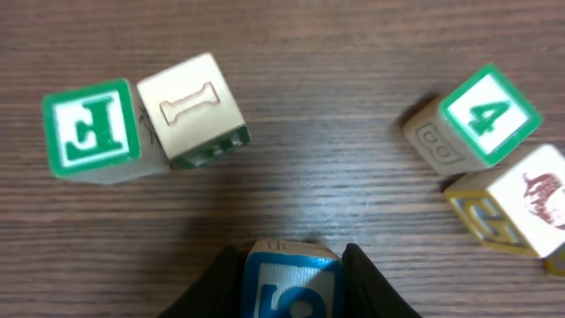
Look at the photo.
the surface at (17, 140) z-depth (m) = 0.128
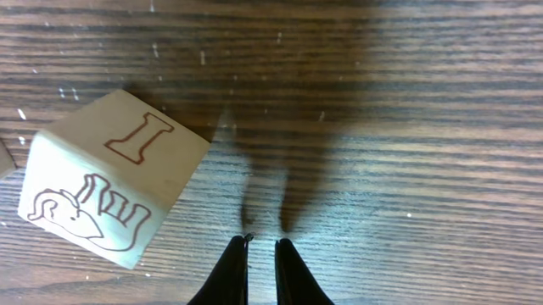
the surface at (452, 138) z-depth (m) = 0.075
